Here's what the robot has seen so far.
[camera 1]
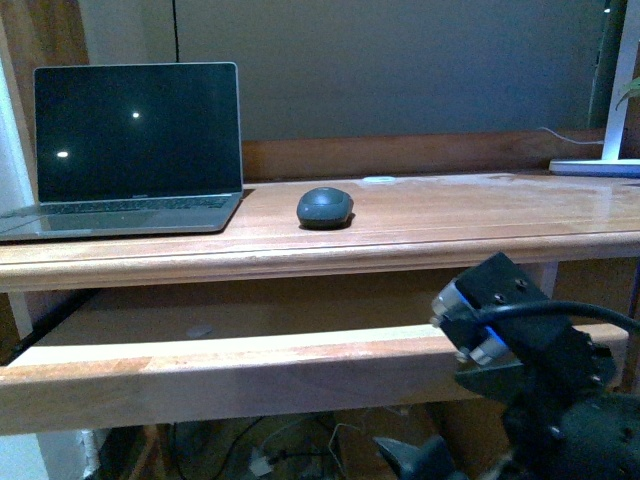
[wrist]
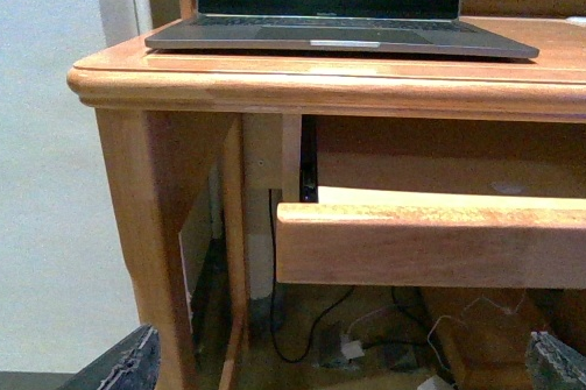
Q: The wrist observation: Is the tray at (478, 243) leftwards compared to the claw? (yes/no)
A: no
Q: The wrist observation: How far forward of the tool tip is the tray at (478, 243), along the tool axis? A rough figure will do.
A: 14 cm
